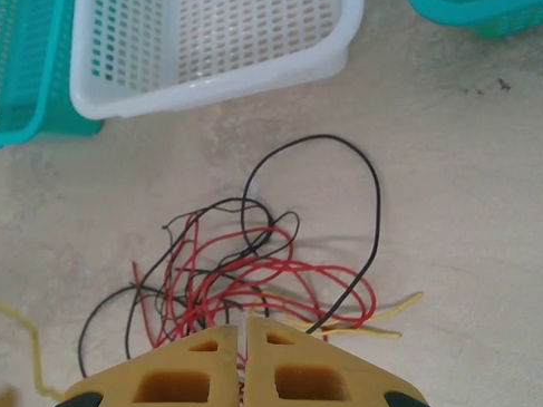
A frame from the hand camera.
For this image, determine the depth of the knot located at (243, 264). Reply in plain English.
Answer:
Relative to the camera, the knot located at (243, 264) sits at a depth of 39.5 centimeters.
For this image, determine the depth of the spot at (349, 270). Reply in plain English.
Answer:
Relative to the camera, the spot at (349, 270) sits at a depth of 35.4 centimeters.
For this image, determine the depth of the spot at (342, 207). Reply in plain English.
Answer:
Relative to the camera, the spot at (342, 207) sits at a depth of 37.0 centimeters.
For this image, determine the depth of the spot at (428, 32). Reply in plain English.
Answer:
Relative to the camera, the spot at (428, 32) sits at a depth of 35.9 centimeters.
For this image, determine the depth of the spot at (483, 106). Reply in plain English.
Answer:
Relative to the camera, the spot at (483, 106) sits at a depth of 33.5 centimeters.
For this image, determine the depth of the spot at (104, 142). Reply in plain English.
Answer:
Relative to the camera, the spot at (104, 142) sits at a depth of 50.1 centimeters.
